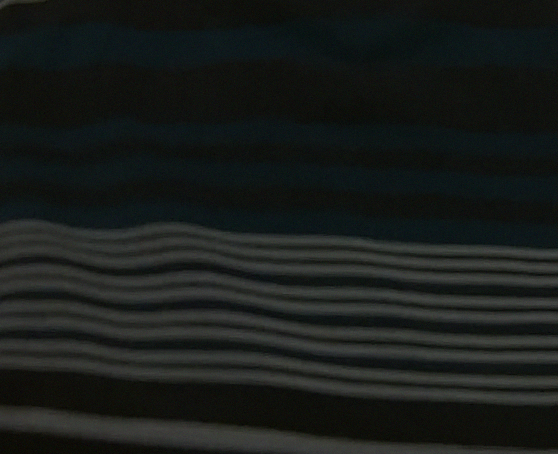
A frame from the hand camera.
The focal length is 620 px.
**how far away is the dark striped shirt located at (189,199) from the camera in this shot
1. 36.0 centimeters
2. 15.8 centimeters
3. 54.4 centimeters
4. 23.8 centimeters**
4

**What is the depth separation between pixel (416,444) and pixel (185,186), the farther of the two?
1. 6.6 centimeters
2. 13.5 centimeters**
1

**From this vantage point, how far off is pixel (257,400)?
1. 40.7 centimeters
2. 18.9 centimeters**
2

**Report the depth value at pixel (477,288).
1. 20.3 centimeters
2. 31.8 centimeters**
1

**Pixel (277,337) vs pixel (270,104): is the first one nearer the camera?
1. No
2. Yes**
2

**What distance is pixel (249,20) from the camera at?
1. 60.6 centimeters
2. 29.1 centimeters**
2

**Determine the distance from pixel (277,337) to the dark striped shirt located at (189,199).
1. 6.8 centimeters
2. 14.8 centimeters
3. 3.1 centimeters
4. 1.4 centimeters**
1

